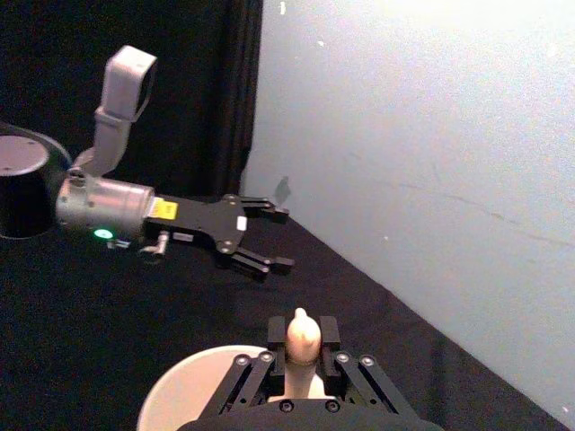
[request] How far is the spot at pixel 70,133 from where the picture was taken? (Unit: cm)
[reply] 80.9 cm
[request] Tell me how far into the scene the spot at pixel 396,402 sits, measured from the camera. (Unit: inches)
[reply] 4.5 in
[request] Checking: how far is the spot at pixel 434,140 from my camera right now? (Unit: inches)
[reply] 19.3 in
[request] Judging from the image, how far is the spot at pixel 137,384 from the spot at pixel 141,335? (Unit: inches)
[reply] 2.6 in
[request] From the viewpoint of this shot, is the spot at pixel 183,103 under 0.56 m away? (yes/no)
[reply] no
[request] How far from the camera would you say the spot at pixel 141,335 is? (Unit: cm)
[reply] 37.5 cm
